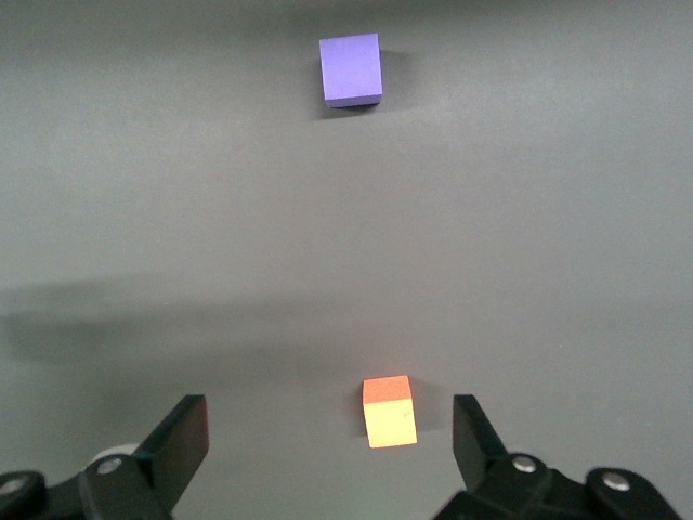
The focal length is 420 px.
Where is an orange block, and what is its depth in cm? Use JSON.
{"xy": [390, 413], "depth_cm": 51.7}
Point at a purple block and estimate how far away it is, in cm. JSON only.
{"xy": [351, 70], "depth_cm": 43.3}
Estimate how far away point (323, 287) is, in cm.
53.8
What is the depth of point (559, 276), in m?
0.525
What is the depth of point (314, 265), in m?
0.533
